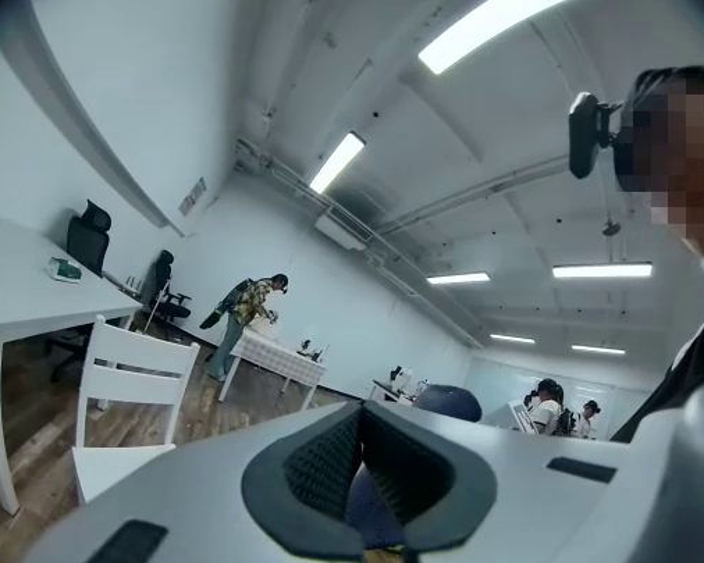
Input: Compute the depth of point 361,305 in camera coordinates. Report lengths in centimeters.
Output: About 414.5 cm.
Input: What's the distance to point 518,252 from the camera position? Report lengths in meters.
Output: About 2.823 m.
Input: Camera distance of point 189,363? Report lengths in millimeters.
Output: About 582 mm.
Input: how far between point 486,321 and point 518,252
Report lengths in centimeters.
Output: About 314.3 cm.
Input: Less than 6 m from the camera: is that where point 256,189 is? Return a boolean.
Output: True
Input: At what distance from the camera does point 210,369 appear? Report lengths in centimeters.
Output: About 207.8 cm.
